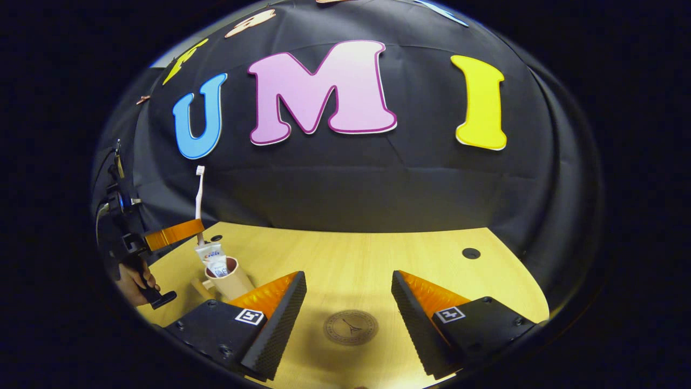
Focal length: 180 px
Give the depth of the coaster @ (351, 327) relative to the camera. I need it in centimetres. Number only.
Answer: 21
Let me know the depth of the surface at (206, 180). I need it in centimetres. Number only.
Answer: 49
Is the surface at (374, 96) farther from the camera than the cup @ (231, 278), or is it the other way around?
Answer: surface at (374, 96)
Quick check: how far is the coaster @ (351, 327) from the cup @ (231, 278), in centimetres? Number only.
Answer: 22
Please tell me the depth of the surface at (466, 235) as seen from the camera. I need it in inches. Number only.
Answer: 17
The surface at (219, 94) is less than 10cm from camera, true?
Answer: No.
